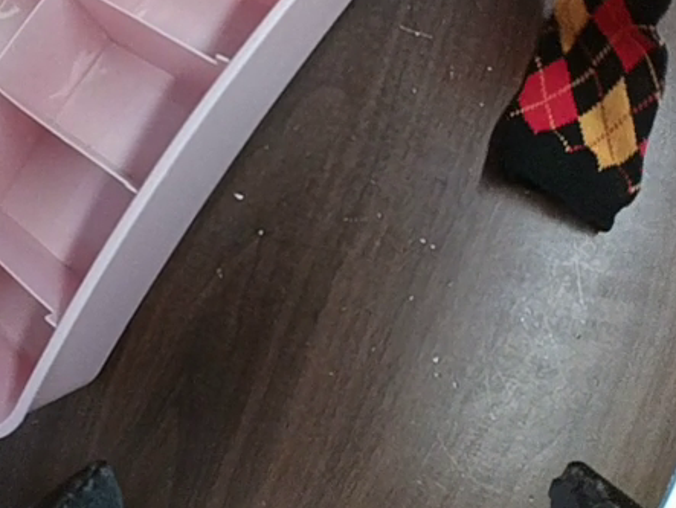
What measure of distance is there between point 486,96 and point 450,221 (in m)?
0.071

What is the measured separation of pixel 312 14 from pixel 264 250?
11.5 cm

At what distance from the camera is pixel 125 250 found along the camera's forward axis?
17.8 cm

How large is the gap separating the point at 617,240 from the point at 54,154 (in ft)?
1.026

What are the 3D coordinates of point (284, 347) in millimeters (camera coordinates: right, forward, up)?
(-26, 247, -45)

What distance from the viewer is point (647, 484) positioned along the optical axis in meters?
0.237

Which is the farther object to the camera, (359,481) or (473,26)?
(473,26)

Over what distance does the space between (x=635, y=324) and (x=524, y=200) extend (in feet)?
0.305

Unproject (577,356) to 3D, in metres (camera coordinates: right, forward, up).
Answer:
(0.124, 0.245, -0.054)

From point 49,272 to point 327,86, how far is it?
169 mm

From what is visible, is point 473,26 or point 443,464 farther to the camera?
point 473,26

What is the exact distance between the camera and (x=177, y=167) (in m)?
0.176

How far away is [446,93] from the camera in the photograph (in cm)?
25.8

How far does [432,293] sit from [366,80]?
115mm

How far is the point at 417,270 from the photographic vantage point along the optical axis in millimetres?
250

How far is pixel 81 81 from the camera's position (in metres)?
0.256

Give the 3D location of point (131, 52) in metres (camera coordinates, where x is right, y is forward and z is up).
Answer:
(-0.115, 0.257, 0.112)

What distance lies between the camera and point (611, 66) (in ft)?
0.784

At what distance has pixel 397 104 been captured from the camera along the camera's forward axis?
0.257 metres

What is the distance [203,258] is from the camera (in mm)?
252
